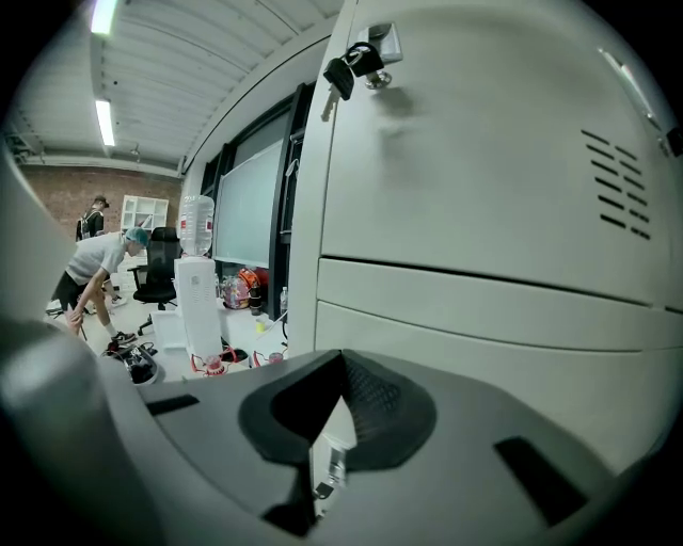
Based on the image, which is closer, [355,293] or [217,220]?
[355,293]

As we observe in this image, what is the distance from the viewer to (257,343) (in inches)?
36.71

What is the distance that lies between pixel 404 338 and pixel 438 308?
0.03m

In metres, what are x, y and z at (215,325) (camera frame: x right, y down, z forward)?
(-1.003, 0.452, 1.052)

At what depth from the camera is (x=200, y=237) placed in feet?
3.18

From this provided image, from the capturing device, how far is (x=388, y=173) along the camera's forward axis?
8.1 cm

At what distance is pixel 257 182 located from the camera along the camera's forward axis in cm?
140.9

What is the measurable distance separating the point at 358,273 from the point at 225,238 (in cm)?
230.7

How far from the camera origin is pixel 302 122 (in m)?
1.10

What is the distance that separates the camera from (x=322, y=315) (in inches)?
4.31

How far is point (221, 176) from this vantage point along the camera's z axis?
1.90 metres

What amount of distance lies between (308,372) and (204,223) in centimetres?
141.4

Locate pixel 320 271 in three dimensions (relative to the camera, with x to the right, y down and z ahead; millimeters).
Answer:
(-13, 1, 108)

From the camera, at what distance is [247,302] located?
130.6cm

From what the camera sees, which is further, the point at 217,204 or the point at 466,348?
the point at 217,204

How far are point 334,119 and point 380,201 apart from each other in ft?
0.27

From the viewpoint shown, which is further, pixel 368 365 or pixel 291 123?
pixel 291 123
